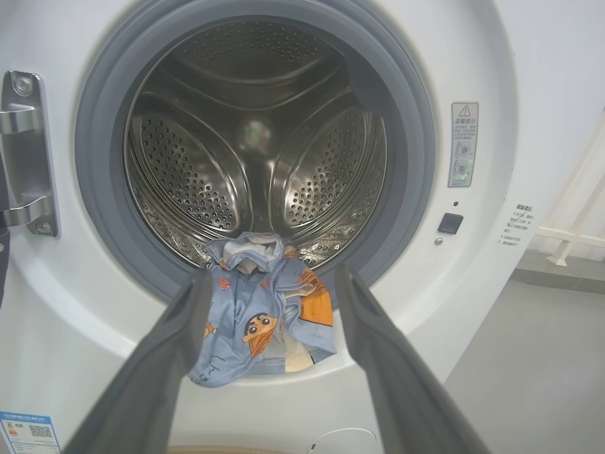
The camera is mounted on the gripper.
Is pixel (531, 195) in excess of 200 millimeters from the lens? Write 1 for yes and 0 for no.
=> 1
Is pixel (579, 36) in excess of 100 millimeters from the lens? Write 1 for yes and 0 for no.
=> 1
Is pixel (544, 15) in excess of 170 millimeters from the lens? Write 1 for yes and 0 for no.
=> 1
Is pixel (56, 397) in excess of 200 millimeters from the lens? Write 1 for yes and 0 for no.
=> 1
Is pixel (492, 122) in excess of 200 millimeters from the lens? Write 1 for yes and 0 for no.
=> 1
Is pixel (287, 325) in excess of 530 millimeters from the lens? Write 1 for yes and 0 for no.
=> 0
